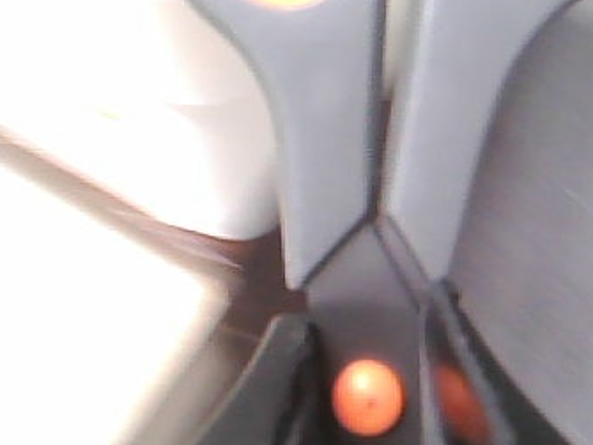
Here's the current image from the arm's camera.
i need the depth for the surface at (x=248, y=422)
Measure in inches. approximately 3.4 inches
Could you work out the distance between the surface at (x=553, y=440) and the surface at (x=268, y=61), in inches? approximately 2.4 inches
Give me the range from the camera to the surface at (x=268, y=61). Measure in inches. approximately 4.6 inches
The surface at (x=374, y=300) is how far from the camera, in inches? approximately 4.8 inches
